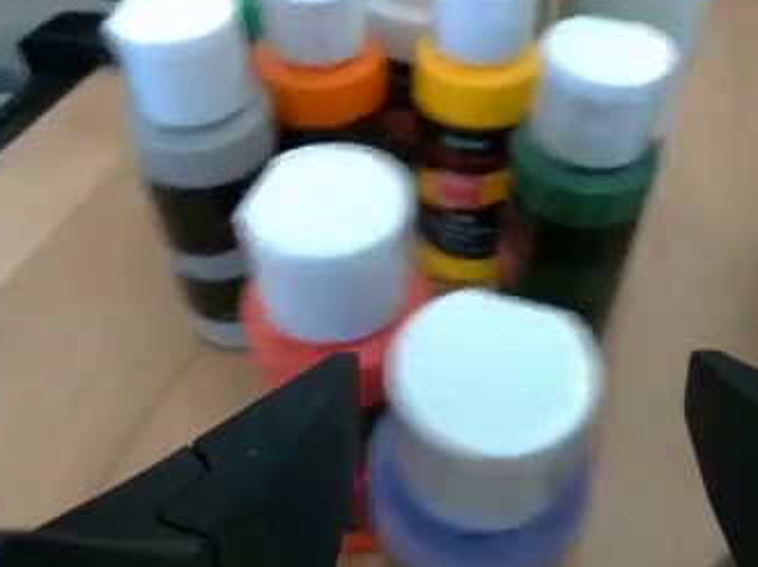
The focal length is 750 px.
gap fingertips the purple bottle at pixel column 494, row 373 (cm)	1.4
